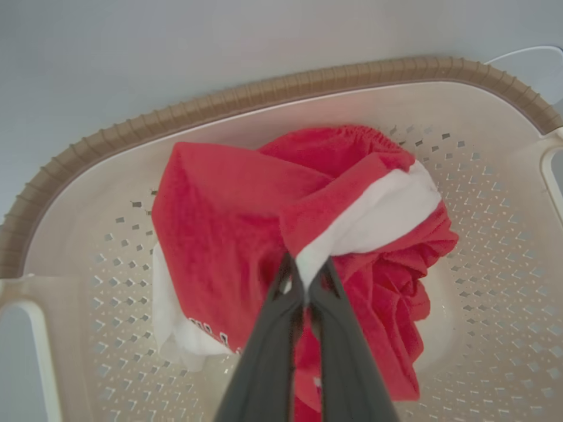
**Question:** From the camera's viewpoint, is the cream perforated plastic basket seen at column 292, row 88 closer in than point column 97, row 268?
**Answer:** yes

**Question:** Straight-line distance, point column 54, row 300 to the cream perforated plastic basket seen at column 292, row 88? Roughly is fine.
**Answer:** approximately 18 cm

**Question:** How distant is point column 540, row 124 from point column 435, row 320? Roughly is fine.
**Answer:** approximately 17 cm

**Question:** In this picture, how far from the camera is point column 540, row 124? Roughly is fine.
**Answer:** approximately 15 cm

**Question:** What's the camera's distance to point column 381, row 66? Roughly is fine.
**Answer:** approximately 17 cm

